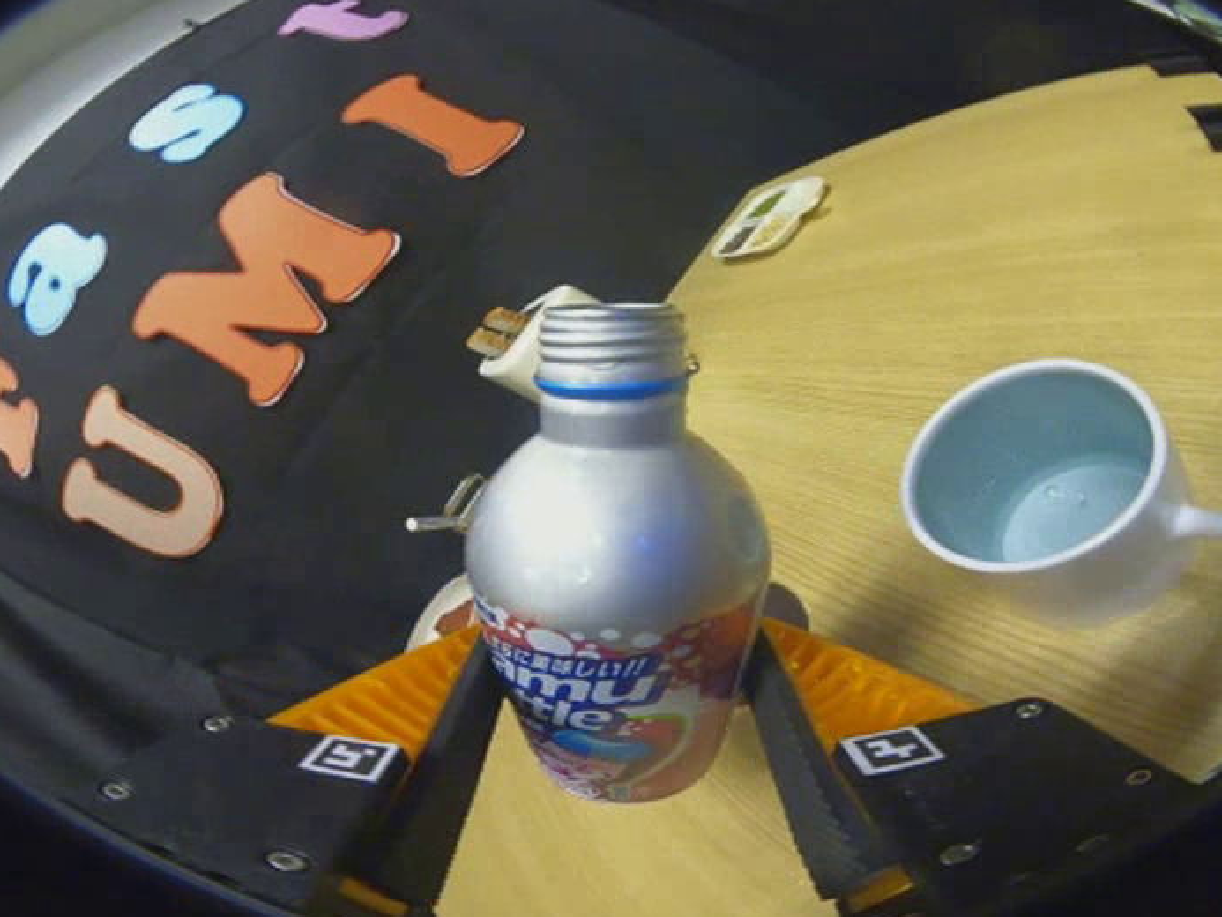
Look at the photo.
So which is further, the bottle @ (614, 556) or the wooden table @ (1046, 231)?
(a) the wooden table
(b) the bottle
a
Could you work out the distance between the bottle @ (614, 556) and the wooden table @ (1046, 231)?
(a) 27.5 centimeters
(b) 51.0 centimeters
a
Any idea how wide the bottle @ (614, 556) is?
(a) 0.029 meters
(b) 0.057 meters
b
